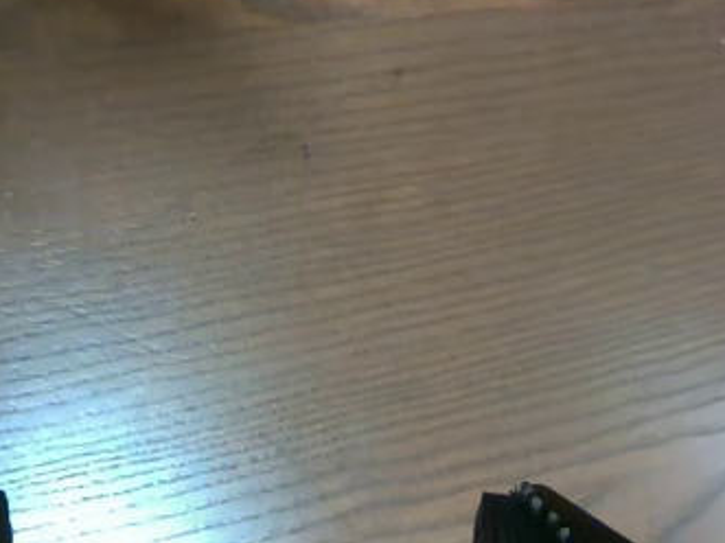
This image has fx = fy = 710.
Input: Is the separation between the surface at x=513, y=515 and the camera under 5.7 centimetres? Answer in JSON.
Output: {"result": false}
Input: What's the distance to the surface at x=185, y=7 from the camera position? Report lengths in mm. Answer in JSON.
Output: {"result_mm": 188}
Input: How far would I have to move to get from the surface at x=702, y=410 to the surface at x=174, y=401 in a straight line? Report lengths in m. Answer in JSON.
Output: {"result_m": 0.220}
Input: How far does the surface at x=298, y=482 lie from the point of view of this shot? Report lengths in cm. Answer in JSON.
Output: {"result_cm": 22.6}
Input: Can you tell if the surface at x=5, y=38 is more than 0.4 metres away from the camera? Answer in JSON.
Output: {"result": false}
